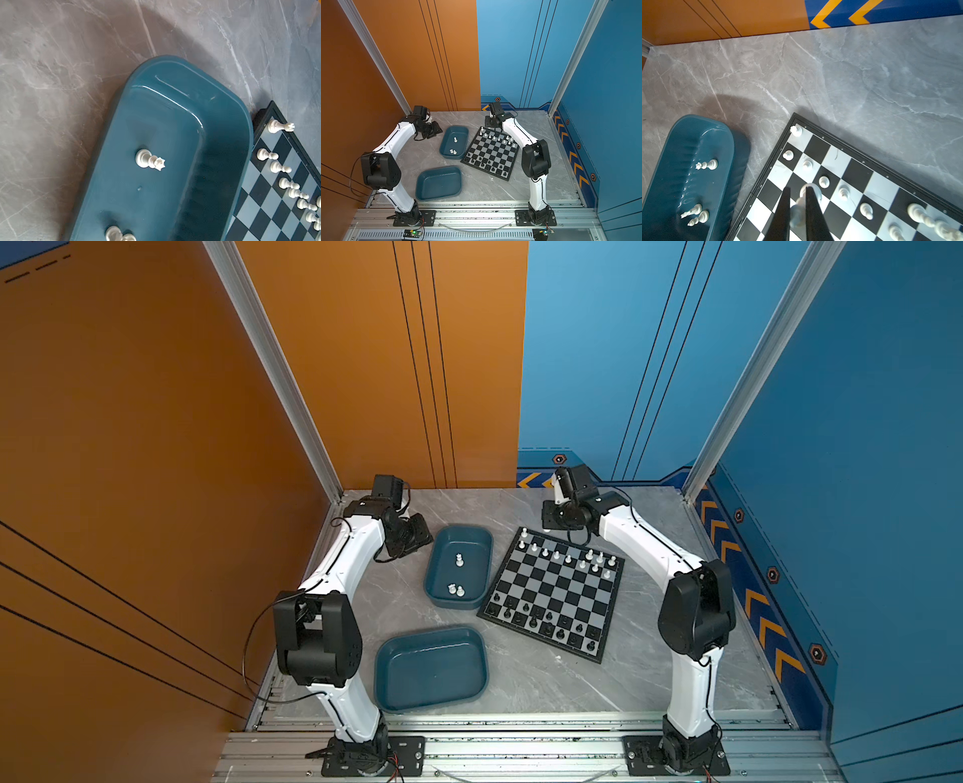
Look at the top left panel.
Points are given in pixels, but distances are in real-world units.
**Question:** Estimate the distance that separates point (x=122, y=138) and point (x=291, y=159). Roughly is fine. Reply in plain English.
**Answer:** A string stretched from point (x=122, y=138) to point (x=291, y=159) would measure 11 in.

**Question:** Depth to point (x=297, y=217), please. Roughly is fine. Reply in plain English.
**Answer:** The estimated depth of point (x=297, y=217) from the camera is 16 in.

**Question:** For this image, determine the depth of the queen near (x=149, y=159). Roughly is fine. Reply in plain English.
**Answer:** Along the camera's viewing axis, the queen near (x=149, y=159) is 9 in out.

